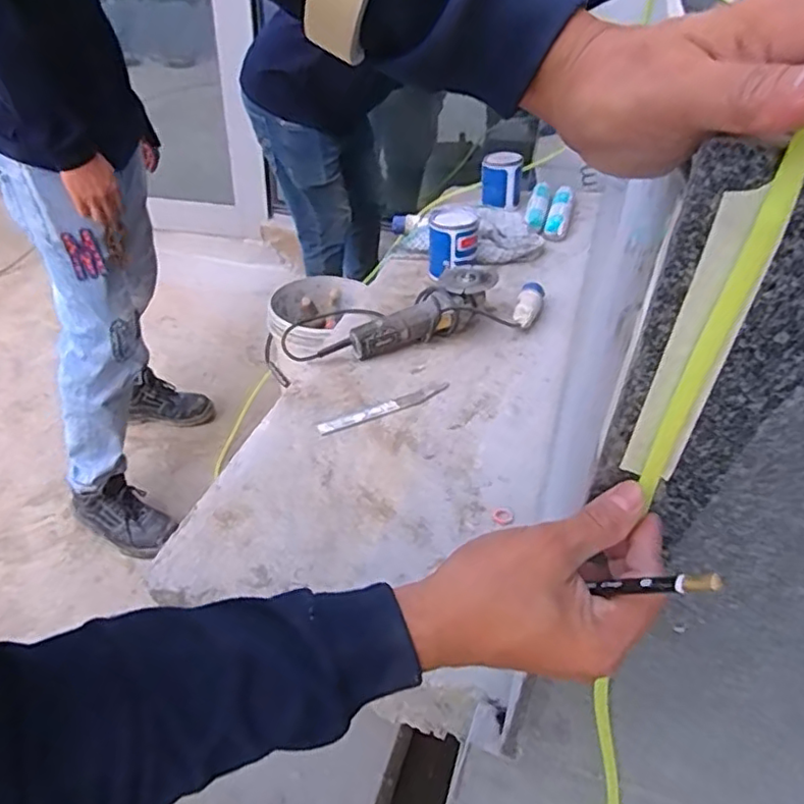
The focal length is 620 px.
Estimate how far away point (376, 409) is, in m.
0.966
